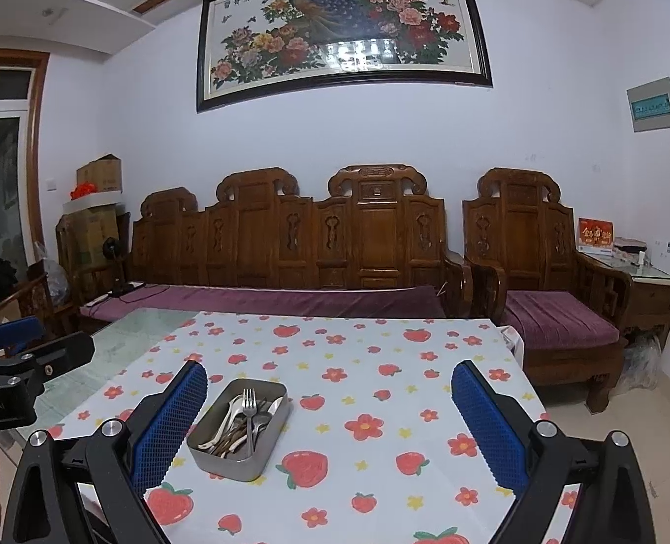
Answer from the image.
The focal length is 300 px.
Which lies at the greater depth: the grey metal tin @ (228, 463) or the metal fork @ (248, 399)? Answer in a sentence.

Between the grey metal tin @ (228, 463) and the metal fork @ (248, 399), the object deeper in the scene is the metal fork.

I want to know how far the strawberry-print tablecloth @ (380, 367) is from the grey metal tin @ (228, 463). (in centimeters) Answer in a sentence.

A string stretched from the strawberry-print tablecloth @ (380, 367) to the grey metal tin @ (228, 463) would measure 42.4 centimeters.

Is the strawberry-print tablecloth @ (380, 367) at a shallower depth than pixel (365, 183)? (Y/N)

Y

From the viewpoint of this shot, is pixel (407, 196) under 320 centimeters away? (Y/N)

Y

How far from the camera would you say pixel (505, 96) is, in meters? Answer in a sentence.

The z-distance from the camera to pixel (505, 96) is 1.297 meters.

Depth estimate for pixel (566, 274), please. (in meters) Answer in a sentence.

The distance from the camera to pixel (566, 274) is 1.319 meters.

